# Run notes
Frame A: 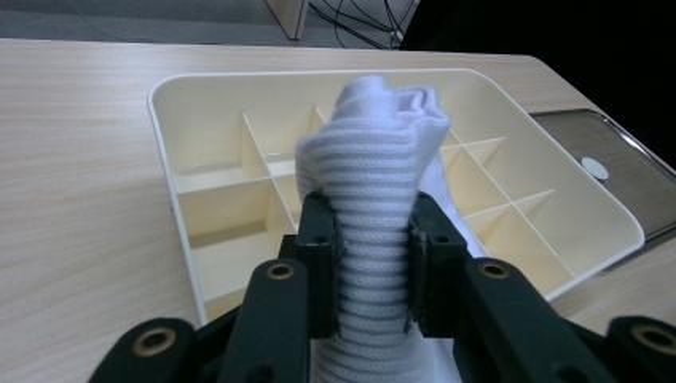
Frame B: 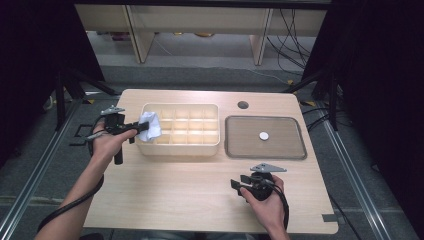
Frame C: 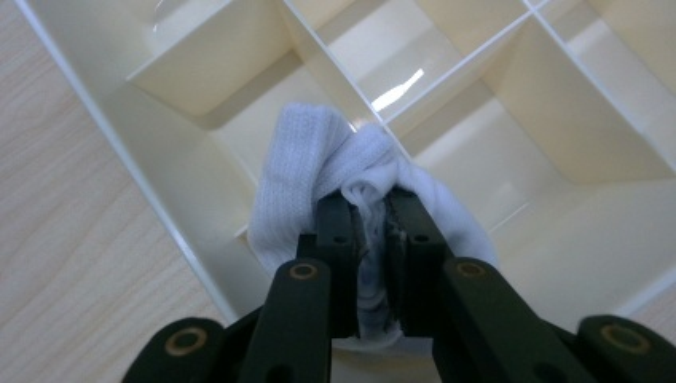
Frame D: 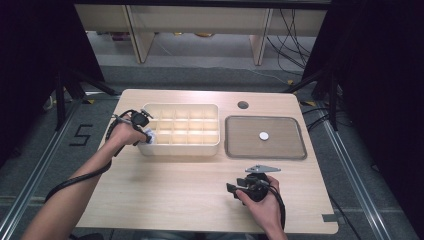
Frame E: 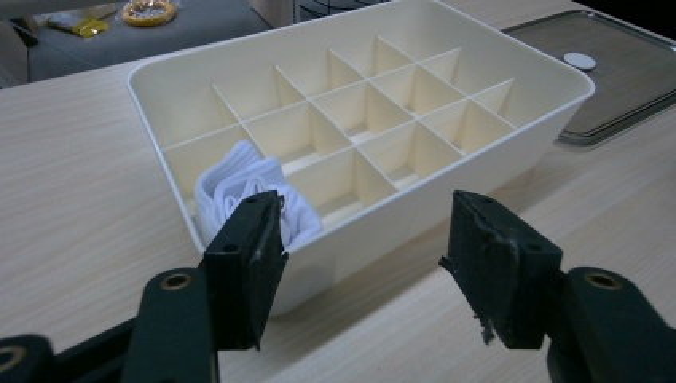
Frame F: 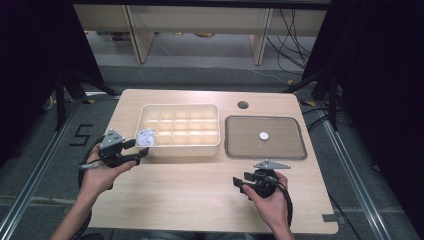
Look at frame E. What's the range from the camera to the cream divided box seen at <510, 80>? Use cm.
The depth is 30cm.
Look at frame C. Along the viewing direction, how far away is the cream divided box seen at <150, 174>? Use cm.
It's about 9cm away.
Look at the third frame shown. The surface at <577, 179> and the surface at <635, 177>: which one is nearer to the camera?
It's the surface at <635, 177>.
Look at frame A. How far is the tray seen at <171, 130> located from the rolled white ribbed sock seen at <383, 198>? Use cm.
I get 19cm.
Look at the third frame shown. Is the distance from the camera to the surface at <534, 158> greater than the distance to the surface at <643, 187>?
Yes
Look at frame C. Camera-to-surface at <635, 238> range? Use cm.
Maybe 9cm.
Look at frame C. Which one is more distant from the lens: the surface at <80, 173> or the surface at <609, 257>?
It's the surface at <80, 173>.
